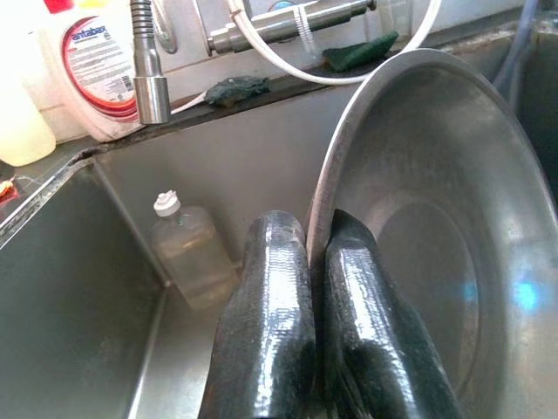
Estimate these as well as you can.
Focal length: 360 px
For this image, determine the depth of the point at (484, 13).
=> 16.0 inches
Of the point at (296, 99) and the point at (500, 230), which lies nearer to the camera?
=> The point at (500, 230)
What depth would a depth sensor at the camera report for the point at (522, 187)?
=> 7.0 inches
Find the distance between the point at (296, 99) and the point at (522, 187).
=> 10.2 inches
Measure the point at (500, 230) to the point at (484, 13), straight line.
=> 13.8 inches
